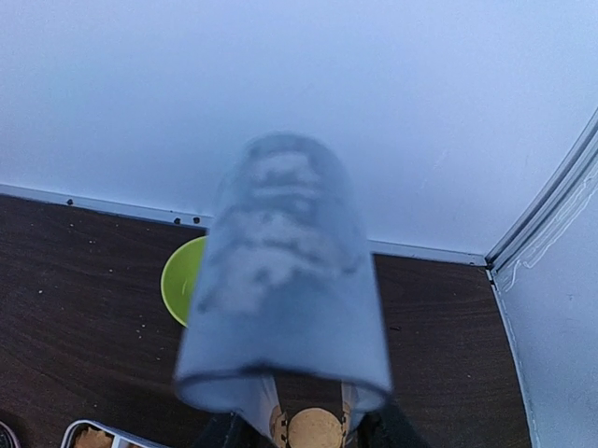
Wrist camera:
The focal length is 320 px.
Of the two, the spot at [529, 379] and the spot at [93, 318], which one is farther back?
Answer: spot at [529, 379]
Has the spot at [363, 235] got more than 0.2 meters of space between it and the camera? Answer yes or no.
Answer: Yes.
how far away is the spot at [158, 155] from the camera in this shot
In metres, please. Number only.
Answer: 0.351
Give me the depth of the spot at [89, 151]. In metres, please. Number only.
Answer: 0.342
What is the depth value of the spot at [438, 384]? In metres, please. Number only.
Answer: 0.309
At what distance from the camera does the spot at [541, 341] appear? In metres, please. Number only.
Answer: 0.358
